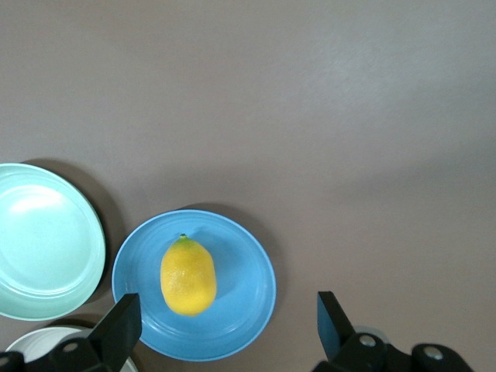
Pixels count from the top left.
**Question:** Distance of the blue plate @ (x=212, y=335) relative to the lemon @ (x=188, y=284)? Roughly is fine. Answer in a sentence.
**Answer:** A straight line from the lemon @ (x=188, y=284) to the blue plate @ (x=212, y=335) would be 11 cm long.

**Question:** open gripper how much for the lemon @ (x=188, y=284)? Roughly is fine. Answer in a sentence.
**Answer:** To grasp the lemon @ (x=188, y=284), the gripper must open about 6 cm.

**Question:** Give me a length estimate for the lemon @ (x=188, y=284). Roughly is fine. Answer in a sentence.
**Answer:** At its longest, the lemon @ (x=188, y=284) measures roughly 8 cm.

